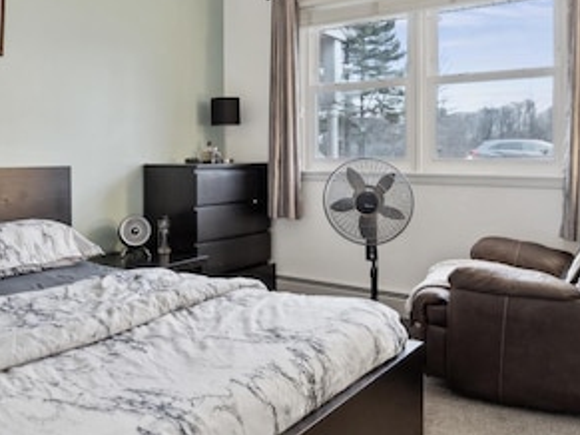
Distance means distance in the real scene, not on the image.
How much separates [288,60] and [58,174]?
5.84 feet

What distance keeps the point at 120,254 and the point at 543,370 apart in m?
2.39

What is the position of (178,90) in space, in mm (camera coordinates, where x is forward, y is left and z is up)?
(4343, 836, 943)

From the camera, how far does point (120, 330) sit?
1.93 meters

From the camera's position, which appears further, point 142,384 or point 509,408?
point 509,408

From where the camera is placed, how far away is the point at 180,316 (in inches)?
83.2

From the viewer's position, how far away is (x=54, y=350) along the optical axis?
172 cm

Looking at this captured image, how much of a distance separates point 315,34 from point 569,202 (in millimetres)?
2067

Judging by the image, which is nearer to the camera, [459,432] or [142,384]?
[142,384]

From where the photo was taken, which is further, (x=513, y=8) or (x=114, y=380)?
(x=513, y=8)

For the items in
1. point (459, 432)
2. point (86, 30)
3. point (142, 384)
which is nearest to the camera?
point (142, 384)

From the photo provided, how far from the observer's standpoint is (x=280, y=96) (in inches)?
168

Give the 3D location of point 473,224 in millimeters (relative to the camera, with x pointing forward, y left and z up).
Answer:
(3838, -1105, -27)

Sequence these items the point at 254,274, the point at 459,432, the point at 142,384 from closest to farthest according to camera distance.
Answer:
the point at 142,384 → the point at 459,432 → the point at 254,274

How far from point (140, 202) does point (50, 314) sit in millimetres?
2178

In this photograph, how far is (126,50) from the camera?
3.89 metres

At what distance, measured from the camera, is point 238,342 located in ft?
6.06

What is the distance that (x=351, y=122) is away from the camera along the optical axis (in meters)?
4.34

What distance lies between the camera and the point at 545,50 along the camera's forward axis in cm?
363

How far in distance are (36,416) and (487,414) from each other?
2.00m

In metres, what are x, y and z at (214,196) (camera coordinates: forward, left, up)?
(4.01, 0.52, 0.15)

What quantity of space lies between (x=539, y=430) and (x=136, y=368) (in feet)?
5.71

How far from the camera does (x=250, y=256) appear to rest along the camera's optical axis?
14.3 ft
